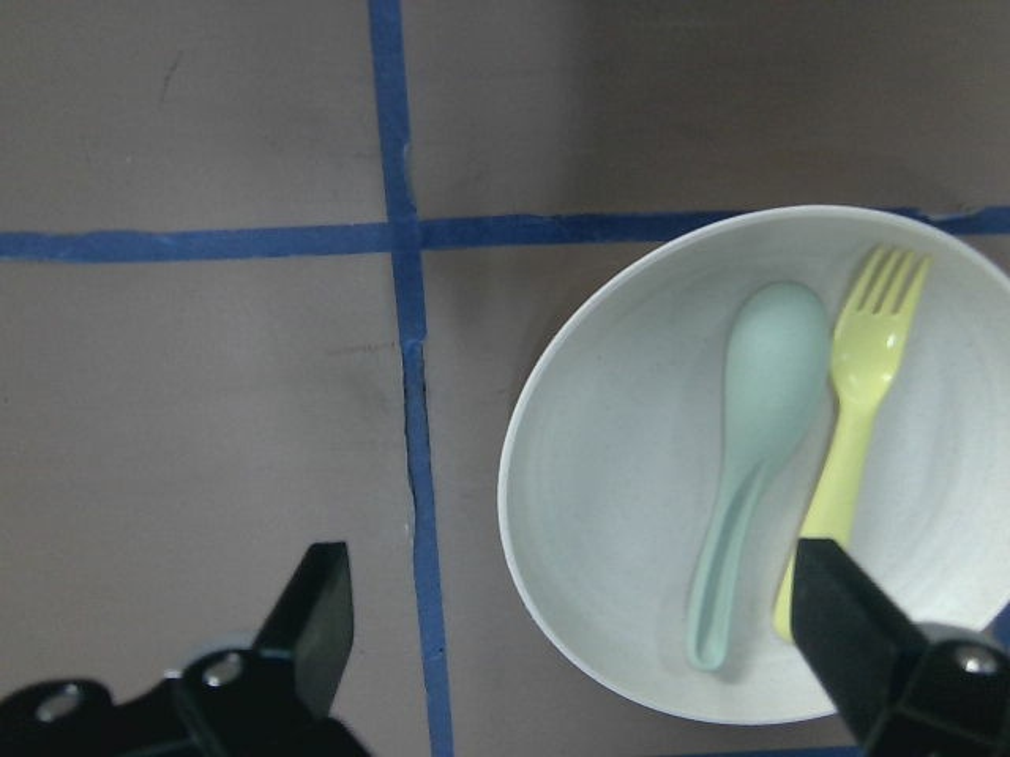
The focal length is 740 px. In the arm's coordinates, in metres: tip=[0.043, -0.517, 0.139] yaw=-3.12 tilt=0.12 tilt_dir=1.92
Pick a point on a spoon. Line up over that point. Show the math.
Spoon: at (780, 338)
Going straight down, the gripper lands at: (545, 394)
Error right in the image ≈ 0.081 m
Error up in the image ≈ 0.017 m
Image right, in the arm's axes = (cos(yaw), sin(yaw)) = (cos(-3.12), sin(-3.12)) = (-1.000, -0.022)
Image up, in the arm's axes = (-sin(yaw), cos(yaw)) = (0.022, -1.000)
Move = error right * image right + error up * image up = 0.081 * (-1.000, -0.022) + 0.017 * (0.022, -1.000) = (-0.081, -0.019) m
New position = tip + move = (0.043, -0.517) + (-0.081, -0.019) = (-0.038, -0.536) m
Length of the move = sqrt((-0.081)^2 + (-0.019)^2) = 0.083 m
Lined up already (within 0.02 m)? 0.083 >= 0.02, so no
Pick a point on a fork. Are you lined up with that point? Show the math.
Fork: at (878, 314)
Going straight down, the gripper lands at: (545, 394)
Error right in the image ≈ 0.113 m
Error up in the image ≈ 0.026 m
Image right, in the arm's axes = (cos(yaw), sin(yaw)) = (cos(-3.12), sin(-3.12)) = (-1.000, -0.022)
Image up, in the arm's axes = (-sin(yaw), cos(yaw)) = (0.022, -1.000)
Move = error right * image right + error up * image up = 0.113 * (-1.000, -0.022) + 0.026 * (0.022, -1.000) = (-0.112, -0.028) m
New position = tip + move = (0.043, -0.517) + (-0.112, -0.028) = (-0.069, -0.545) m
Length of the move = sqrt((-0.112)^2 + (-0.028)^2) = 0.115 m
Lined up (within 0.02 m)? 0.115 >= 0.02, so no
